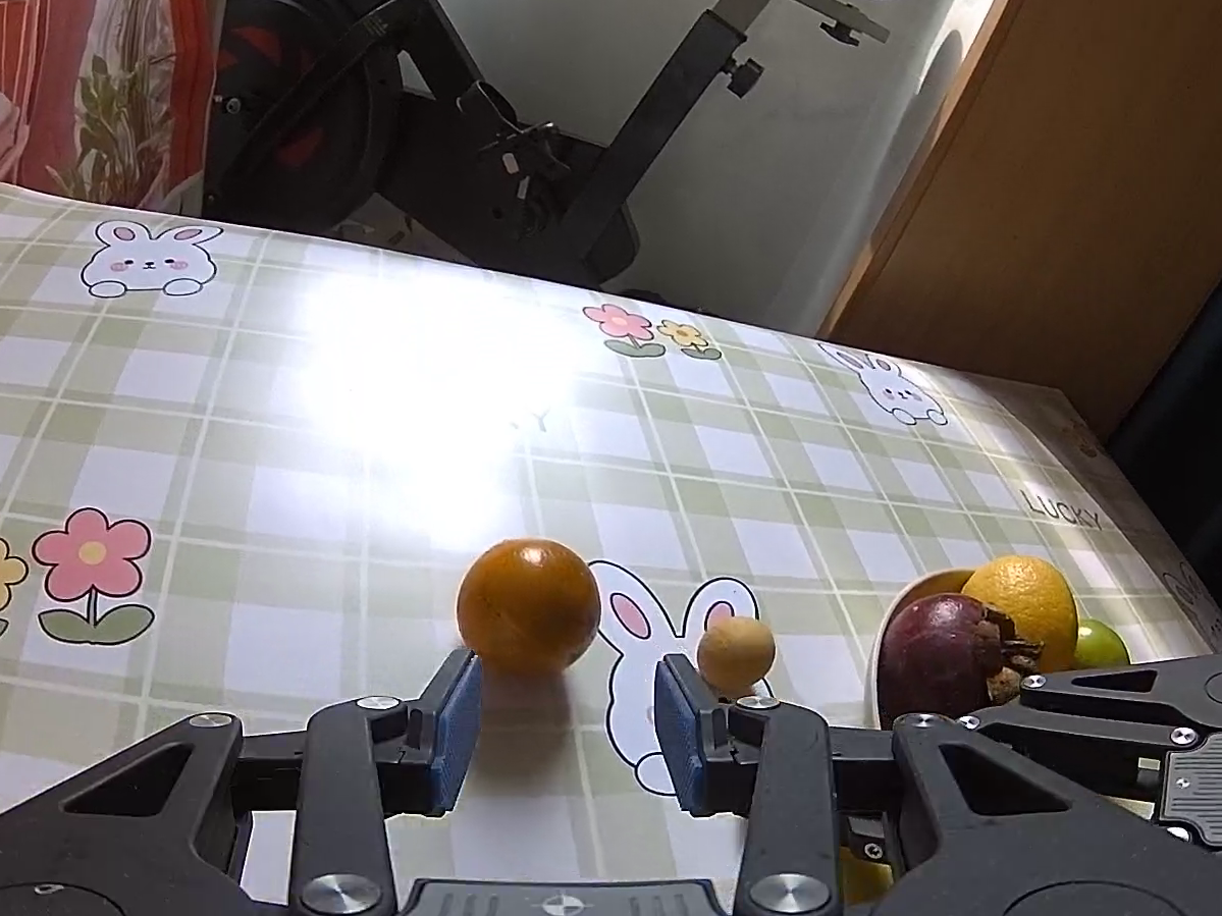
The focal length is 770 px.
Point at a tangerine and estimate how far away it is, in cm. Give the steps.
Position in the image: (529, 604)
Edge pixels: (456, 598), (600, 616)
Apparent size = √((600 − 456)² + (616 − 598)²) = 145 px
True size ≈ 4.3 cm
Distance from the camera = focal length × true size ÷ apparent size = 770 × 4.3 ÷ 145 = 22.8 cm
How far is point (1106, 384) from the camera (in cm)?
60.7
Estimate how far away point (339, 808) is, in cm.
7.5
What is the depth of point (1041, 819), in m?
0.062
